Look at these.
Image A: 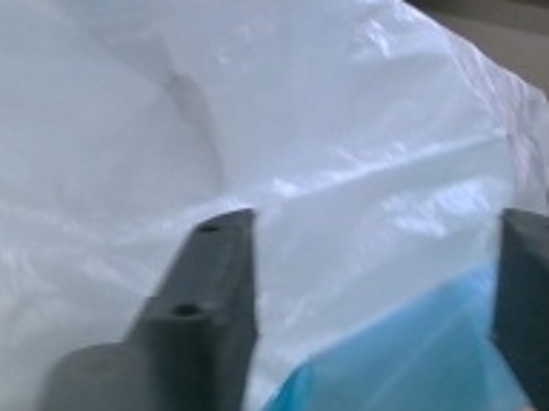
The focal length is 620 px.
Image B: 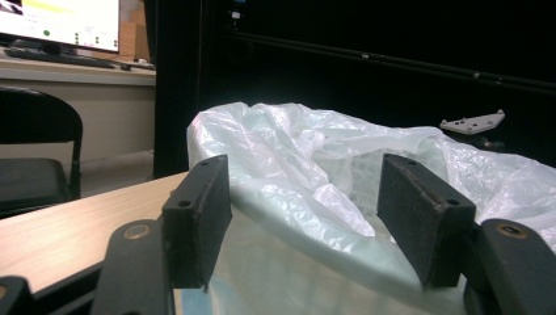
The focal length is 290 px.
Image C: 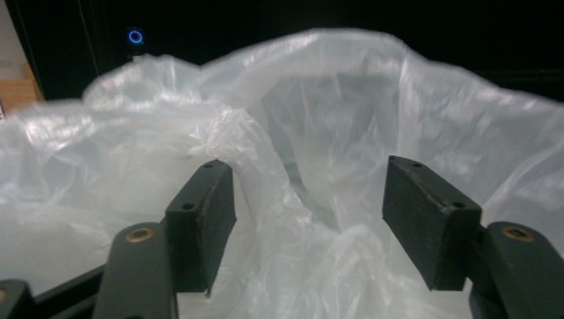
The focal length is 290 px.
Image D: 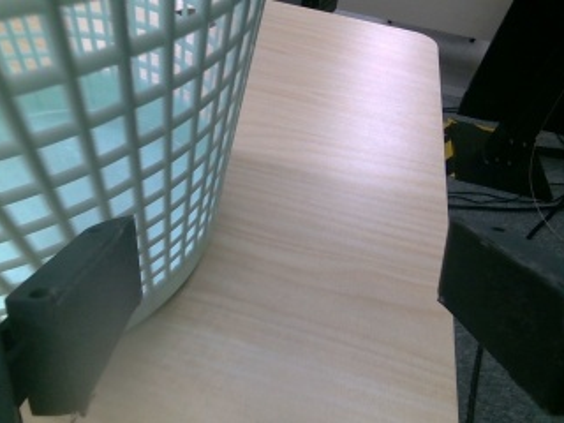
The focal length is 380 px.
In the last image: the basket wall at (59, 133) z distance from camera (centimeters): 7.4
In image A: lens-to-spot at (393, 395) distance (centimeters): 12.2
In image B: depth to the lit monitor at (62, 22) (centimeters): 148.2
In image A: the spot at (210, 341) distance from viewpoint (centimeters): 7.5
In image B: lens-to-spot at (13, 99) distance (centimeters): 70.6
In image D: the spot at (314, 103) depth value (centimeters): 31.8
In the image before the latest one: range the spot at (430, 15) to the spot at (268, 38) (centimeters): 60.9
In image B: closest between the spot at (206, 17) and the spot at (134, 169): spot at (206, 17)
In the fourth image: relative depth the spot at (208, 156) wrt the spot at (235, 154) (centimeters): -12.7
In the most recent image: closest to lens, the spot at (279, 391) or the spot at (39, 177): spot at (39, 177)
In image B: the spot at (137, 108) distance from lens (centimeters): 158.0
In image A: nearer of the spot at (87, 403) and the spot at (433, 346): spot at (87, 403)
